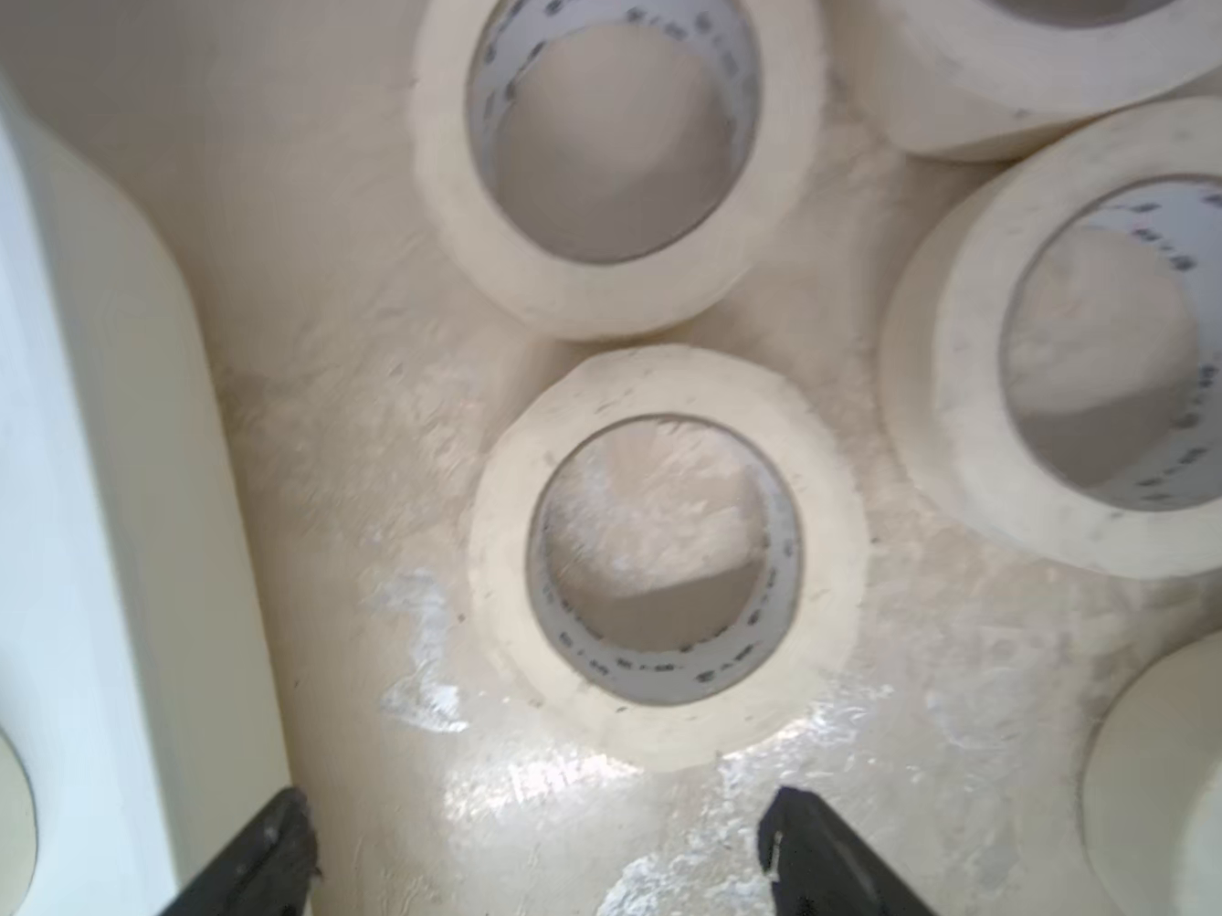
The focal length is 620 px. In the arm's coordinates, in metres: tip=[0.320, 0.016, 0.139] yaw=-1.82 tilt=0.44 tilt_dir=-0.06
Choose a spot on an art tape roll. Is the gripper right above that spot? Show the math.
Art tape roll: at (1216, 180)
Spot straight below the gripper: (577, 644)
Gap right in the picture ≈ 0.164 m
Gap up in the picture ≈ 0.122 m
Picture right, in the arm's axes = (cos(yaw), sin(yaw)) = (cos(-1.82), sin(-1.82)) = (-0.247, -0.969)
Picture up, in the arm's axes = (-sin(yaw), cos(yaw)) = (0.969, -0.247)
Move = gap right * picture right + gap up * picture up = 0.164 * (-0.247, -0.969) + 0.122 * (0.969, -0.247) = (0.078, -0.189) m
New position = tip + move = (0.320, 0.016) + (0.078, -0.189) = (0.398, -0.173) m
Distance to move = sqrt(0.078^2 + (-0.189)^2) = 0.204 m
Lined up (within 0.02 m)? 0.204 >= 0.02, so no
